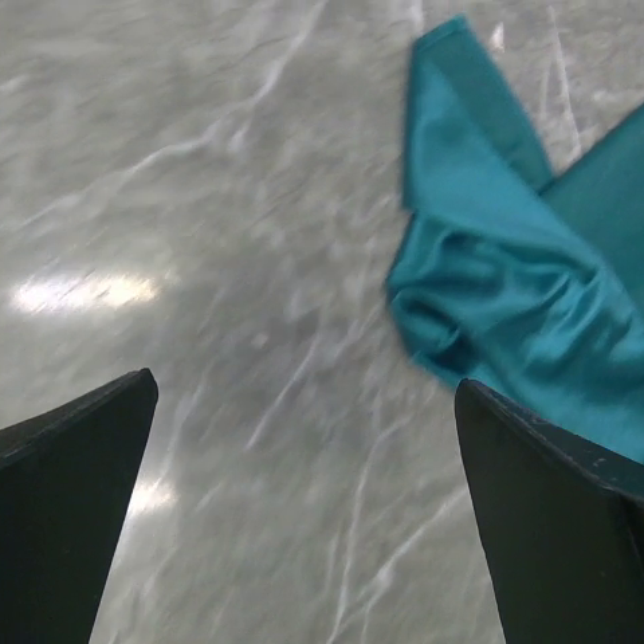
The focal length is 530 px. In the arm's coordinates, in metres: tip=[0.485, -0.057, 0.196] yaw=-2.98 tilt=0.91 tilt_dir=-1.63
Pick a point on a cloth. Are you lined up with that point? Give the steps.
Cloth: pixel (572, 291)
Spot straight below the gripper: (240, 353)
Error right in the image ≈ 0.207 m
Error up in the image ≈ 0.039 m
Image right, in the arm's axes = (cos(yaw), sin(yaw)) = (cos(-2.98), sin(-2.98)) = (-0.987, -0.161)
Image up, in the arm's axes = (-sin(yaw), cos(yaw)) = (0.161, -0.987)
Move = error right · image right + error up · image up = 0.207 · (-0.987, -0.161) + 0.039 · (0.161, -0.987) = (-0.198, -0.072) m
Goal = tip + move = (0.485, -0.057) + (-0.198, -0.072) = (0.287, -0.129) m
Length of the move = √((-0.198)² + (-0.072)²) = 0.211 m
Lined up (within 0.02 m)? 0.211 ≥ 0.02, so no
